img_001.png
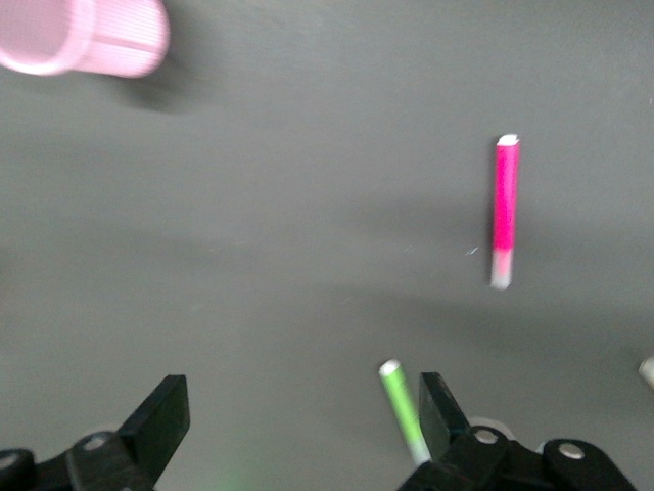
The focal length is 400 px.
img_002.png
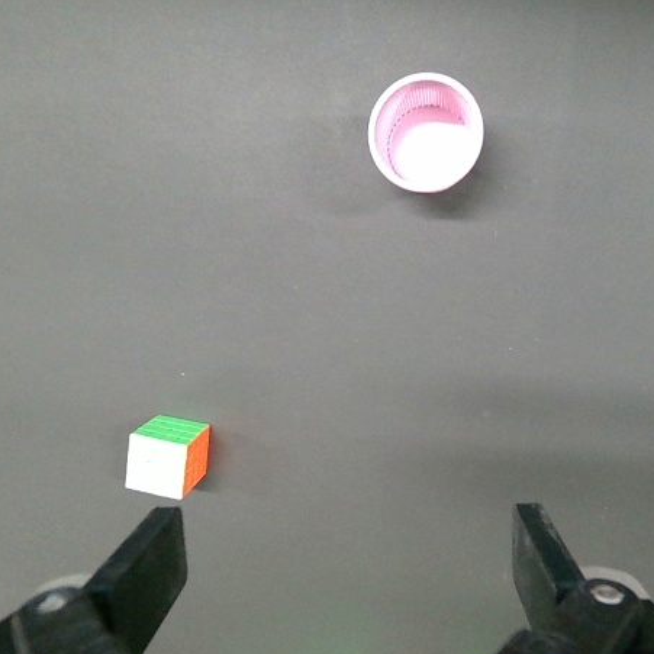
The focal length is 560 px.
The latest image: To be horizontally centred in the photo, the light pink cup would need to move left.
